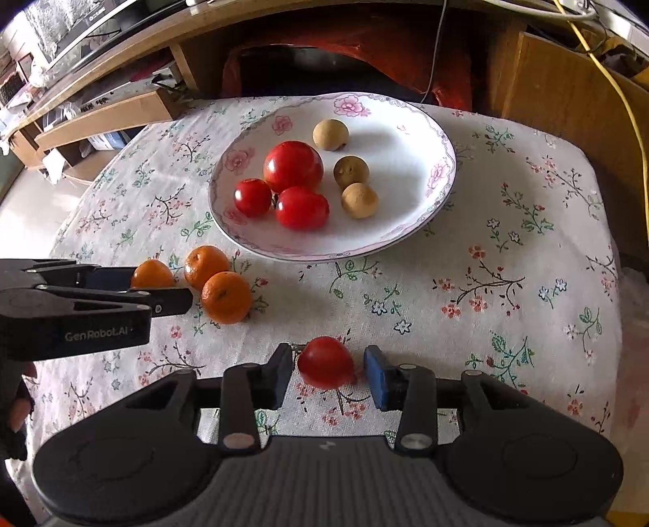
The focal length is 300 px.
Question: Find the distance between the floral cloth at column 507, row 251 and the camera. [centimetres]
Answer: Maybe 17.6 cm.

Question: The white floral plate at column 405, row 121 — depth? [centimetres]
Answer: Estimated at 21.9 cm.

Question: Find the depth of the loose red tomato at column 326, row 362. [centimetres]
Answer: It's about 13.2 cm away.

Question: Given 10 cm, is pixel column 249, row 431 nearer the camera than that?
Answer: yes

